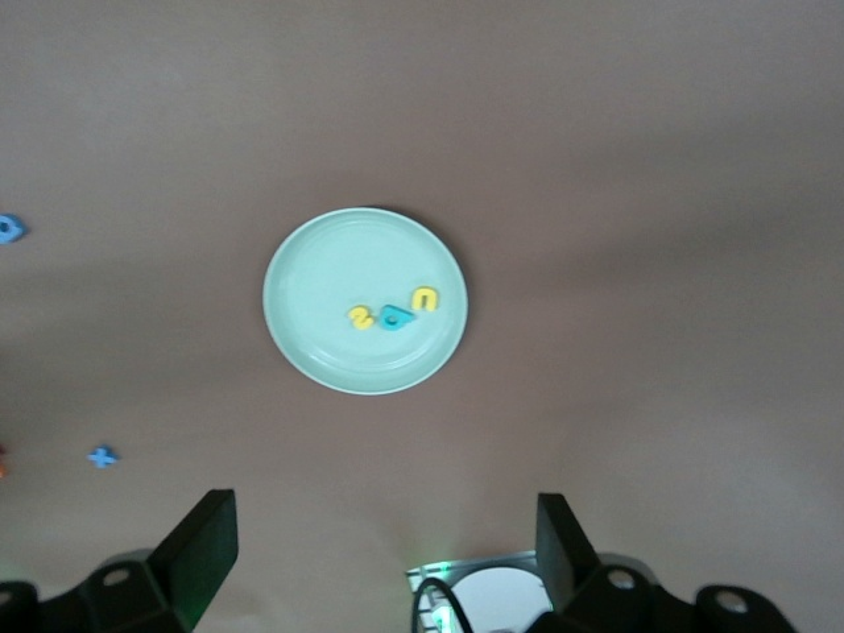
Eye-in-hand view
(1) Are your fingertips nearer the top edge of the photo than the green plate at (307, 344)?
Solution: No.
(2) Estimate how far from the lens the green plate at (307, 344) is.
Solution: Estimated at 53.9 centimetres.
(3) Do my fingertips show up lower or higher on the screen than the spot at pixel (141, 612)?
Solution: In the 2D image, the fingertips appear higher than the spot at pixel (141, 612).
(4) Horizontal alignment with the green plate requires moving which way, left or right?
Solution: The answer is left.
